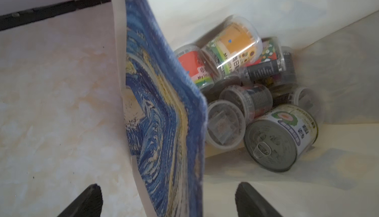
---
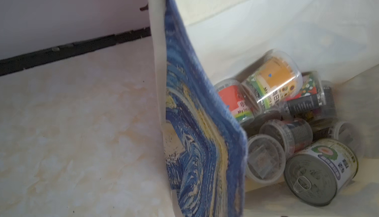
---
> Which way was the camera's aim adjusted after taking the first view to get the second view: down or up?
Up
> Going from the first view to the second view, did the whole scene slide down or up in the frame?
Down
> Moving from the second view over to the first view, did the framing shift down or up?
Down
